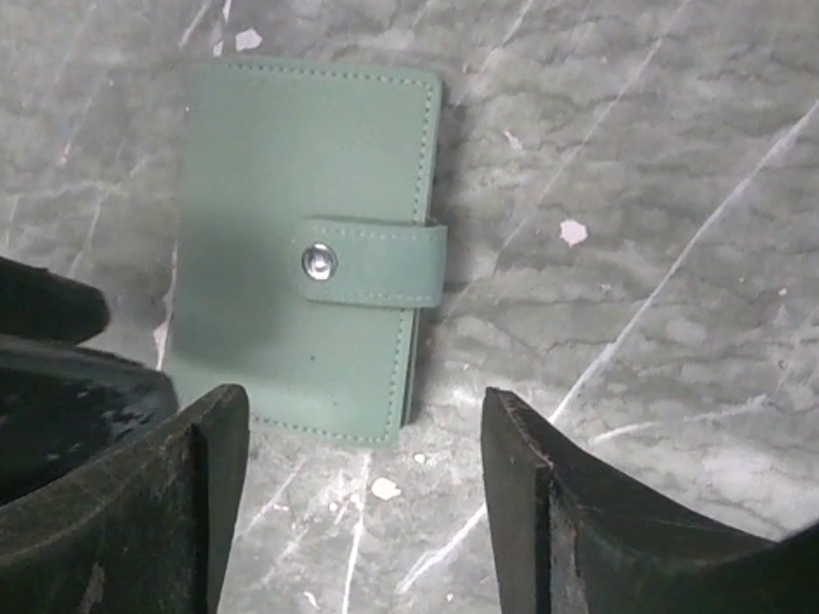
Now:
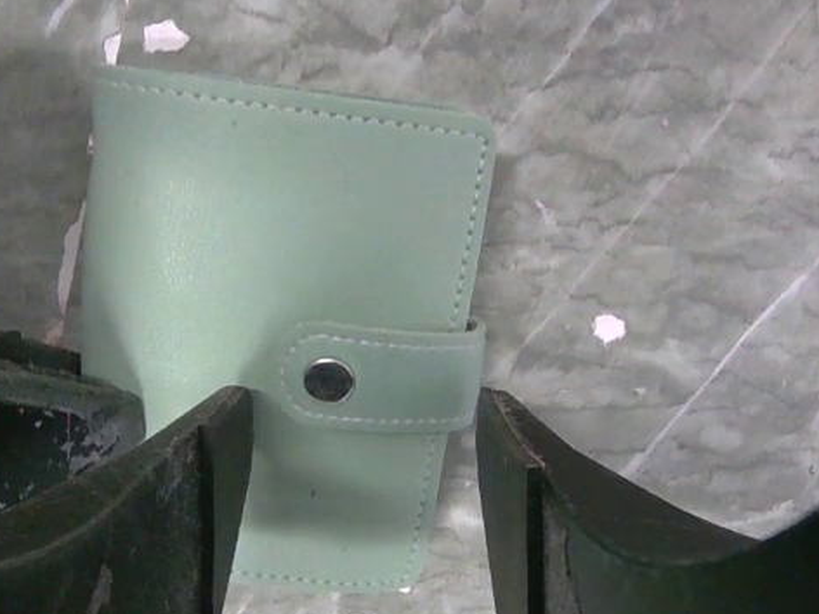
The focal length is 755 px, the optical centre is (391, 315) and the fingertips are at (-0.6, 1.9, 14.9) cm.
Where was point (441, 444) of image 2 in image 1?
[411, 320]
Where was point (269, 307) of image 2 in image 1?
[279, 211]
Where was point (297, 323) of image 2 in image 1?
[297, 220]
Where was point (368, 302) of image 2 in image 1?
[348, 203]
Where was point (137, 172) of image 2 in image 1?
[207, 124]
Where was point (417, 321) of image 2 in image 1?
[386, 216]
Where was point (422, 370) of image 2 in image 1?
[392, 254]
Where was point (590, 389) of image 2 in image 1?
[561, 285]
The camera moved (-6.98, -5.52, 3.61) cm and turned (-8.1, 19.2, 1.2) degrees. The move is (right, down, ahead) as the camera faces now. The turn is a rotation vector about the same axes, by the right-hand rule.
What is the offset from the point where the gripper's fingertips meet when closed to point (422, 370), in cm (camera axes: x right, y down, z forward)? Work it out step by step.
In image 1: (392, 254)
Lens distortion: small
With the camera's turn undone = (392, 254) rotated by (8.1, -19.2, -1.2) degrees = (123, 139)
Disparity in x = 123 - 422 = -299 px
Pixels from centre = 123 - 391 = -268 px
Depth = (focal length * move right - pixels from centre * move ahead) / disparity = (755 * (-6.98) - (-268) * 3.61) / (-299) = (-5269.9 - (-967.48)) / (-299) = -4302.42 / (-299) = 14.4 cm
Right of the camera = (x - centre x) * depth / focal length = (422 - 391) * 14.4 / 755 = 0.6 cm
Down from the camera = (y - centre y) * depth / focal length = (370 - 315) * 14.4 / 755 = 1.0 cm
Offset = (right, down, depth) - fingertips = (0.6, 1.0, 14.4) - (-0.6, 1.9, 14.9) = (1.2, -0.9, -0.5) cm
Between the fingers? yes
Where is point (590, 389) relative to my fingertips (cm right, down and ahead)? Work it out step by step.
In image 1: (561, 285)
Lens distortion: small
With the camera's turn undone = (561, 285) rotated by (8.1, -19.2, -1.2) degrees = (303, 176)
Disparity in x = 303 - 590 = -287 px
Pixels from centre = 303 - 391 = -88 px
Depth = (focal length * move right - pixels from centre * move ahead) / disparity = (755 * (-6.98) - (-88) * 3.61) / (-287) = (-5269.9 - (-317.68)) / (-287) = -4952.22 / (-287) = 17.3 cm
Right of the camera = (x - centre x) * depth / focal length = (590 - 391) * 17.3 / 755 = 4.6 cm
Down from the camera = (y - centre y) * depth / focal length = (389 - 315) * 17.3 / 755 = 1.7 cm
Offset = (right, down, depth) - fingertips = (4.6, 1.7, 17.3) - (-0.6, 1.9, 14.9) = (5.2, -0.2, 2.4) cm
Between the fingers? no
